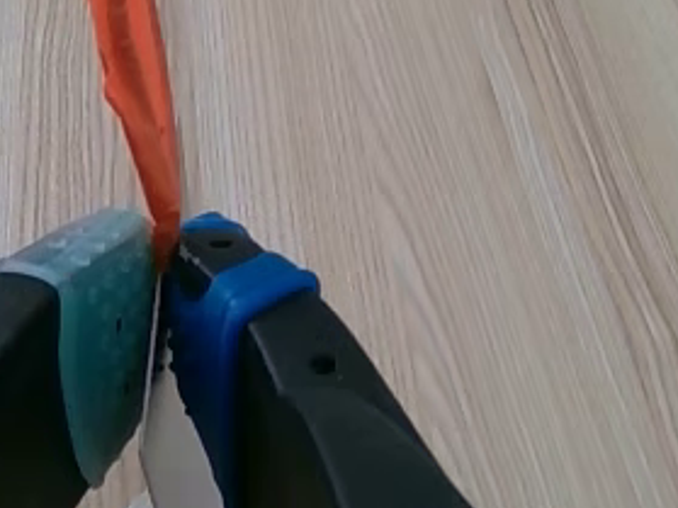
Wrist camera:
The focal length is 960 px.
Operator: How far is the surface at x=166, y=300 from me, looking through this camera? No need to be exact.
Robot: 0.12 m
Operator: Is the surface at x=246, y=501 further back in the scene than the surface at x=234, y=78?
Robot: no
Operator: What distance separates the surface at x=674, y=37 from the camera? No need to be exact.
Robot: 0.48 m
